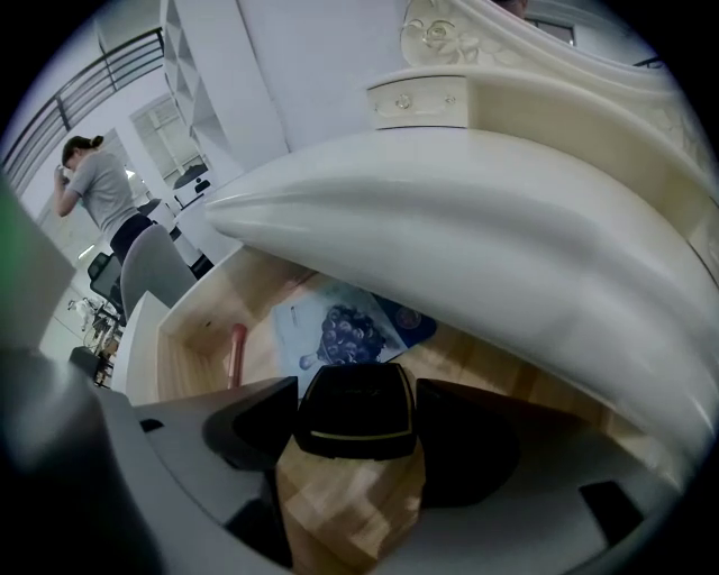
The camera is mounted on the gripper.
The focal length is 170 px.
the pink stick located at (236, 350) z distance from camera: 17.9 centimeters
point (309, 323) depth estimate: 18.1 centimeters
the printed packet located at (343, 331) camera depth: 16.6 centimeters
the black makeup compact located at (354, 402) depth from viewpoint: 9.4 centimeters
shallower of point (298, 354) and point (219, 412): Point (219, 412)
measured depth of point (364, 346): 15.1 centimeters
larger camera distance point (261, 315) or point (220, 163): Point (220, 163)
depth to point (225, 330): 18.5 centimeters
